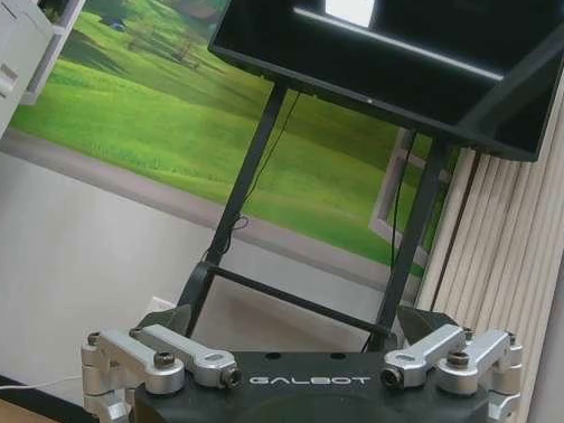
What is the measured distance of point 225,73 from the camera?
149.2 centimetres

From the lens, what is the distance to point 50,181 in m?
1.401

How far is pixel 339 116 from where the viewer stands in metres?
1.488

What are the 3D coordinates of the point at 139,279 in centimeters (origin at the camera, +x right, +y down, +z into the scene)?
(-44.7, 21.3, 136.7)

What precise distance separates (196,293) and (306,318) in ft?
1.311

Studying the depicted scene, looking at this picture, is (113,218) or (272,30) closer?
(272,30)

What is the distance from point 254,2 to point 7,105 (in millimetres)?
746

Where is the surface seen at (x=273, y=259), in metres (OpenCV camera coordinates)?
(-0.027, 0.152, 1.399)

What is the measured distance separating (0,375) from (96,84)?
965 millimetres

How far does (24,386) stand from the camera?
1.271m

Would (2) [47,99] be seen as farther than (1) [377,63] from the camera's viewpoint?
Yes

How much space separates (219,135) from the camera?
4.772 ft

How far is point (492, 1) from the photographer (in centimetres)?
128.8

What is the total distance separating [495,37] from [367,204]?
0.608 m

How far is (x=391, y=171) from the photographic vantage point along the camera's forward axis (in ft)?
4.809

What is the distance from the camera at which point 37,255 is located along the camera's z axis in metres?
1.363

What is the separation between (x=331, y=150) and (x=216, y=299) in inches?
24.08

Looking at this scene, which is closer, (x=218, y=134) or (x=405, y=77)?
(x=405, y=77)

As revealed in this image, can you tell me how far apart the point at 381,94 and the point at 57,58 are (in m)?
1.081

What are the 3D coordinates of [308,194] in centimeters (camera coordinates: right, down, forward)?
(8.5, -5.6, 143.8)

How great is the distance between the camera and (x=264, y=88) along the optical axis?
149.0cm
